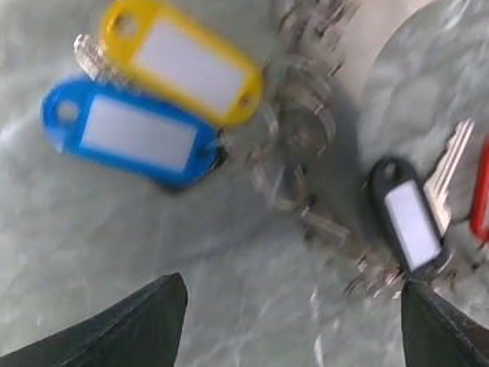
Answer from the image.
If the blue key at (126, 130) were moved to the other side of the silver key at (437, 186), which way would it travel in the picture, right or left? right
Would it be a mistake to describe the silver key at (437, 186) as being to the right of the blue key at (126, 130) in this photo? no
